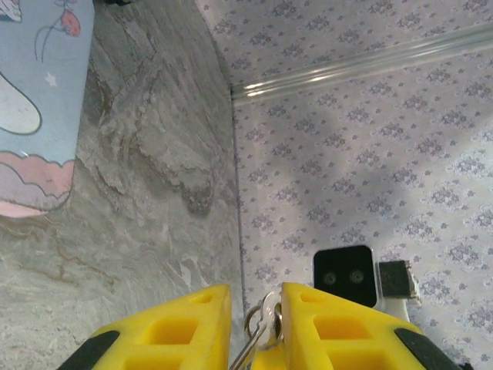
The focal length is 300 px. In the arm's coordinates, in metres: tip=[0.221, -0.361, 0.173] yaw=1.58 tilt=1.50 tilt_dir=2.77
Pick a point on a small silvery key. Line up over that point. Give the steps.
Small silvery key: at (268, 318)
Spot straight below the gripper: left of the picture
Error right in the picture ≈ 0.014 m
Error up in the picture ≈ -0.002 m
Picture right, in the arm's axes = (cos(yaw), sin(yaw)) = (cos(1.58), sin(1.58)) = (-0.009, 1.000)
Picture up, in the arm's axes = (-sin(yaw), cos(yaw)) = (-1.000, -0.009)
Move = error right × picture right + error up × picture up = 0.014 × (-0.009, 1.000) + (-0.002) × (-1.000, -0.009) = (0.002, 0.014) m
Target = tip + move = (0.221, -0.361) + (0.002, 0.014) = (0.223, -0.347) m
Length of the move = √(0.002² + 0.014²) = 0.014 m
Lined up before moving (within 0.02 m)? 0.014 < 0.02, so yes
